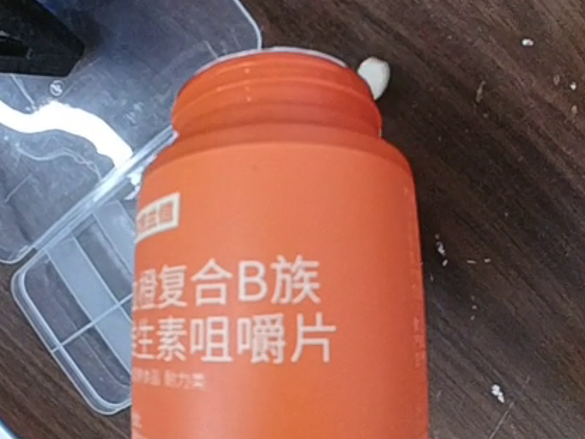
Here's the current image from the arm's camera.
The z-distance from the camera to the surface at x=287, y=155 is 66 millimetres.
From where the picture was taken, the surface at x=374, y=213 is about 69 millimetres away.
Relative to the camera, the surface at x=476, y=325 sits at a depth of 156 millimetres.
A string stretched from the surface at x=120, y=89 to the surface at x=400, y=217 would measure 122 millimetres.
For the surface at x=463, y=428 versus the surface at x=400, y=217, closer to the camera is the surface at x=400, y=217.
